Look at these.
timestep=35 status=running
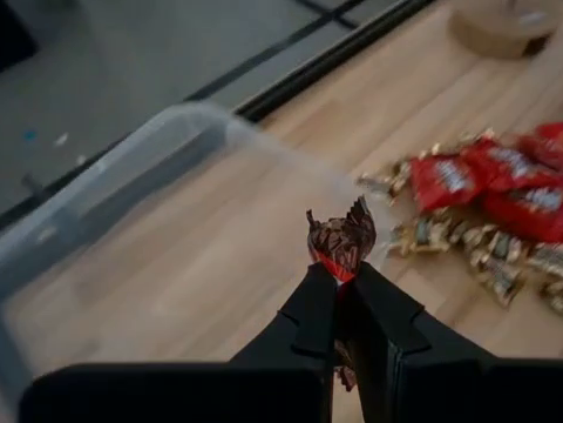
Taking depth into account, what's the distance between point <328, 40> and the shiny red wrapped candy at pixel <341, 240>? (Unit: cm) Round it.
They're about 204 cm apart.
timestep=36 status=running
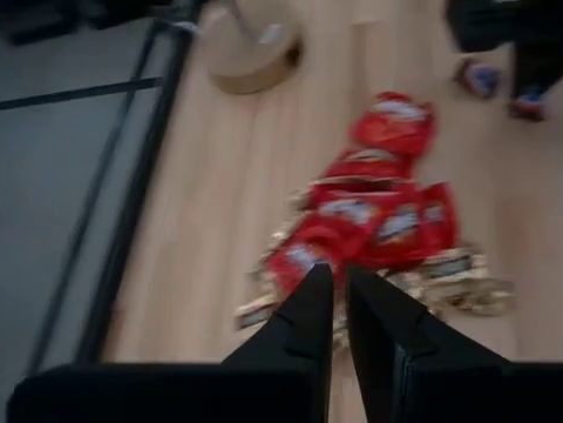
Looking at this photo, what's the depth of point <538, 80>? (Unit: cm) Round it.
32 cm from the camera.
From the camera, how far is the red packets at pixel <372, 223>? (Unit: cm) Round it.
31 cm or so.
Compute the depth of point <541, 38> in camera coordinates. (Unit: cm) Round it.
27 cm from the camera.
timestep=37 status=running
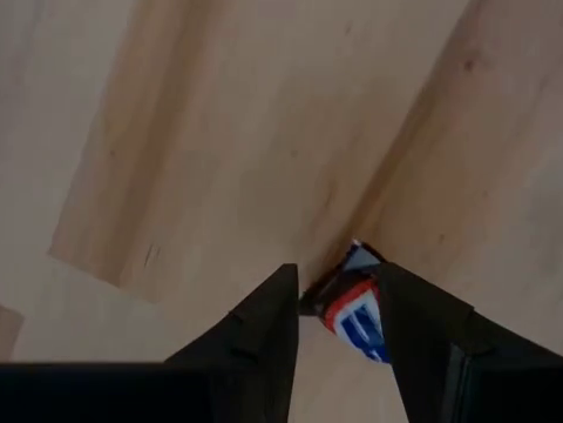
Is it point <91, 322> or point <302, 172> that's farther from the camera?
My answer is point <91, 322>.
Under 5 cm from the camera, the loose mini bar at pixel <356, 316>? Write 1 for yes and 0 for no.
0
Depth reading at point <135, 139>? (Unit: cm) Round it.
Roughly 13 cm from the viewpoint.
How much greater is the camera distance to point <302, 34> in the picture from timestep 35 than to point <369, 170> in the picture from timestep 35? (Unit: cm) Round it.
Something like 155 cm.
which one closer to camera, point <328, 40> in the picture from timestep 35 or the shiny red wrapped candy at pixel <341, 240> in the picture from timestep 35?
The shiny red wrapped candy at pixel <341, 240> in the picture from timestep 35 is the nearer one.
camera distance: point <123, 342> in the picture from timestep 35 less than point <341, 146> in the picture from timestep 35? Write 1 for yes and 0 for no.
1
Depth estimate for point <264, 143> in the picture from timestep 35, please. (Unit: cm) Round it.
That's 26 cm.
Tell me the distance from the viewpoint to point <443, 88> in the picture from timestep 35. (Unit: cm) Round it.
It's roughly 48 cm from the lens.
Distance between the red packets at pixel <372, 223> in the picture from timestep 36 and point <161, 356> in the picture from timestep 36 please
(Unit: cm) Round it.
24 cm or so.
